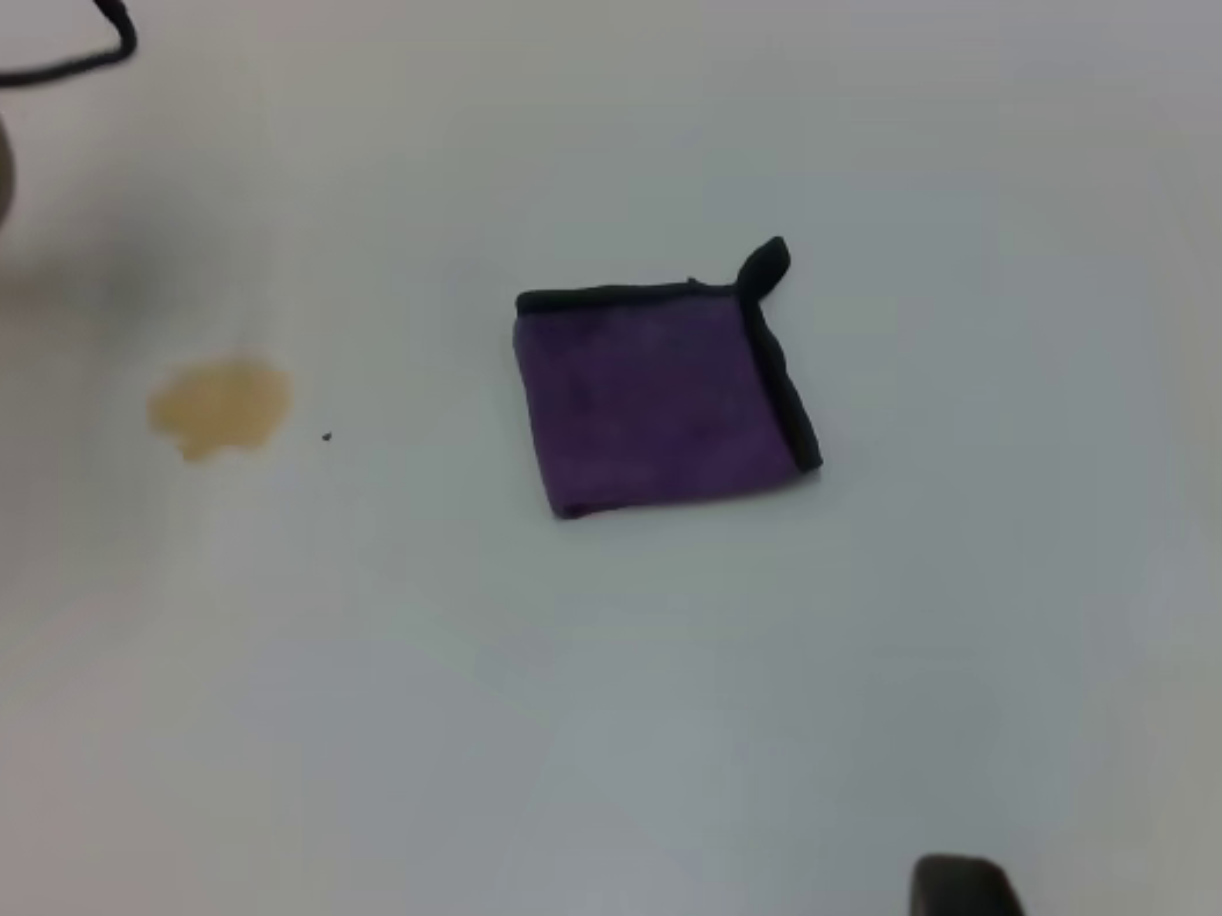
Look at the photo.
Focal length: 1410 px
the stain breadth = 0.058m.
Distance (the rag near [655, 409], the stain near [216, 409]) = 0.183m.
